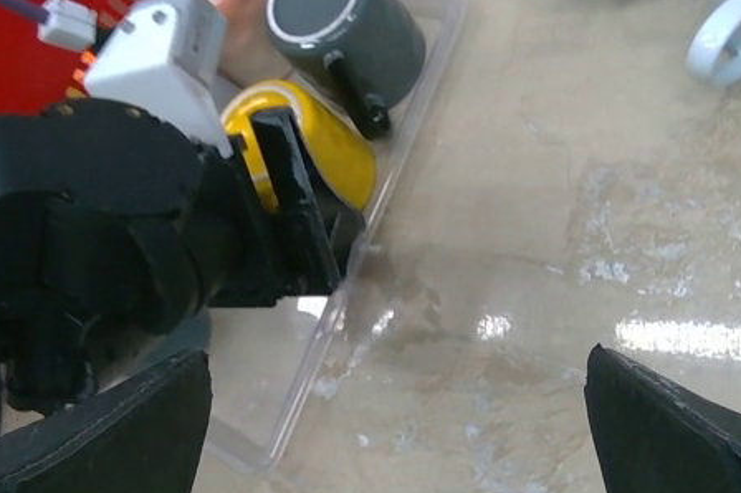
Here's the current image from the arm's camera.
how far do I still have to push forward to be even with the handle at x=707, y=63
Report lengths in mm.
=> about 208 millimeters
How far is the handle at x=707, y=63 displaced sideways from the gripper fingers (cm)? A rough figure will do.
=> right 15 centimeters
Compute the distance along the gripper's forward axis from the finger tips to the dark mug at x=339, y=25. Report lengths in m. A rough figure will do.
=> about 0.30 meters
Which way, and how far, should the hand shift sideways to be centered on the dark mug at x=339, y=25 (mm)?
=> left 38 millimeters
